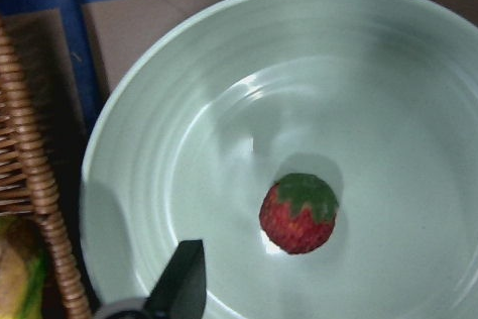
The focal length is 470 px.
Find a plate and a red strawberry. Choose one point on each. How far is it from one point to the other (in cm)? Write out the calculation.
Plate: pixel (358, 85), depth ≈ 21.0 cm
Red strawberry: pixel (297, 215), depth ≈ 20.8 cm
Difference across the image ≈ 6.4 cm
Depth difference = 21.0 − 20.8 = 0.2 cm
Straight-line distance = √(difference across the image² + depth difference²) = √(6.4² + 0.2²) = 6.4 cm
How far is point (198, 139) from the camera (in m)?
0.212
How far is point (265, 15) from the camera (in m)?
0.191
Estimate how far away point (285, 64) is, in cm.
20.5
